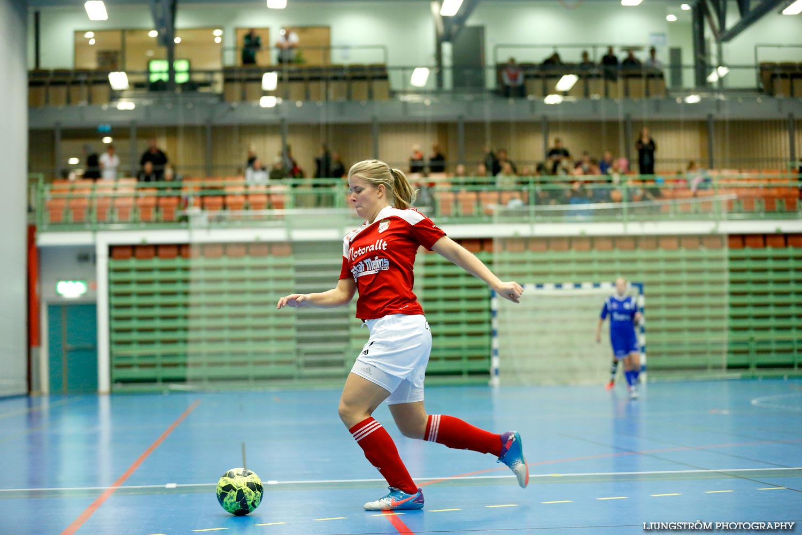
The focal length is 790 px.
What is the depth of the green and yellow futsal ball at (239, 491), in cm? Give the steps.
Opposite edges: (239, 467), (239, 515)
Actual size ~ 29.3 cm
Apparent size = 515 - 467 = 48 px
Depth = focal length * actual size / apparent size = 790 * 29.3 / 48 = 482.2 cm
